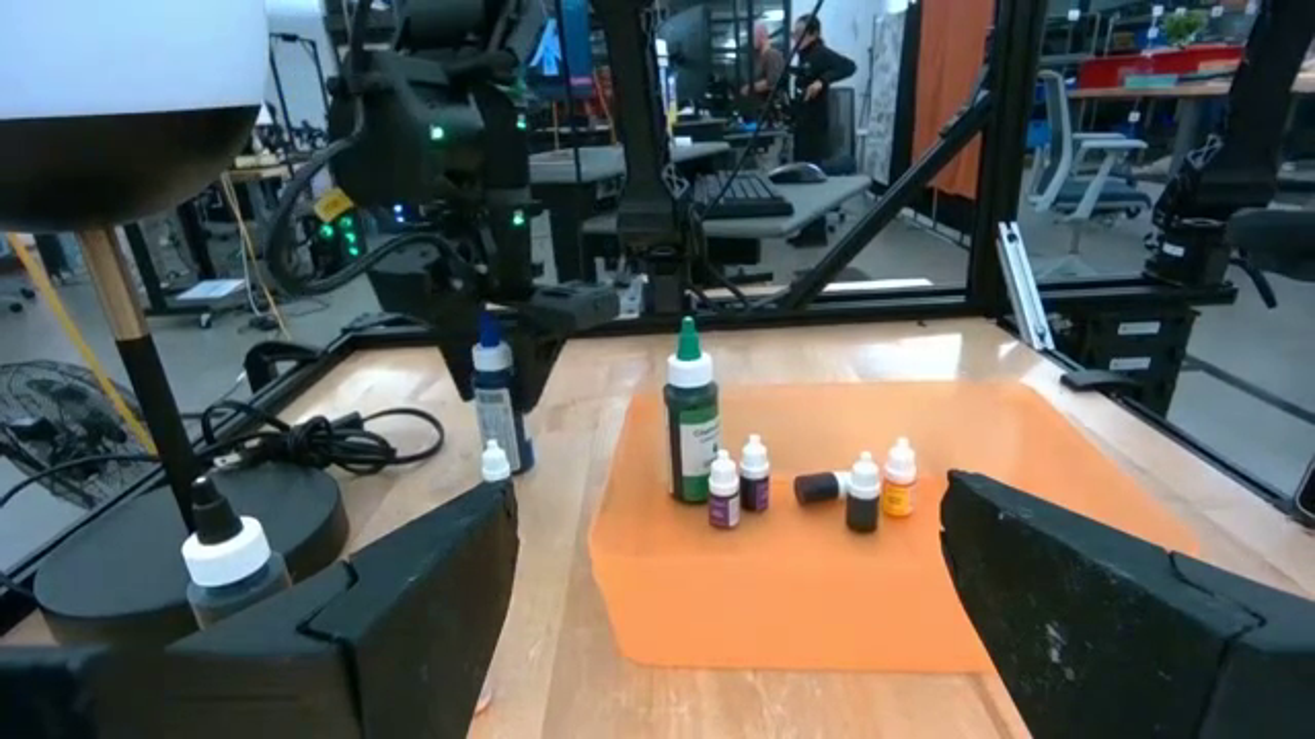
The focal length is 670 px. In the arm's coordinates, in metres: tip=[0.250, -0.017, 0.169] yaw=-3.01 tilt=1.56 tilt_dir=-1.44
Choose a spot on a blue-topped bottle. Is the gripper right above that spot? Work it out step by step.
Blue-topped bottle: at (500, 419)
Where the gripper would land: below the image
Offset right in the image ≈ -0.127 m
Offset up in the image ≈ 0.317 m
Image right, in the arm's axes = (cos(yaw), sin(yaw)) = (cos(-3.01), sin(-3.01)) = (-0.991, -0.131)
Image up, in the arm's axes = (-sin(yaw), cos(yaw)) = (0.131, -0.991)
Move = offset right · image right + offset up · image up = -0.127 · (-0.991, -0.131) + 0.317 · (0.131, -0.991) = (0.167, -0.298) m
Target = tip + move = (0.250, -0.017) + (0.167, -0.298) = (0.417, -0.315) m
Distance to move = √(0.167² + (-0.298)²) = 0.342 m
Lined up (within 0.02 m)? 0.342 ≥ 0.02, so no
